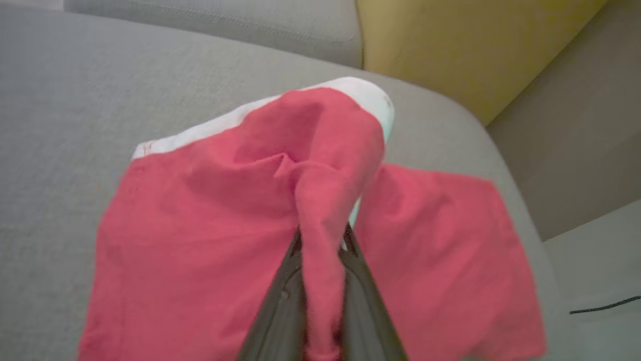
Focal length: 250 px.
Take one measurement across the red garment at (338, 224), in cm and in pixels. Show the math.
Physical span ≈ 33.1 cm
Opposite edges: (100, 224), (511, 224)
Span in pixels = 511 − 100 = 411 px
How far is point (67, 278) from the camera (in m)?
0.140
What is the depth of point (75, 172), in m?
0.169
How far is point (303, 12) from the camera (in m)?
0.464
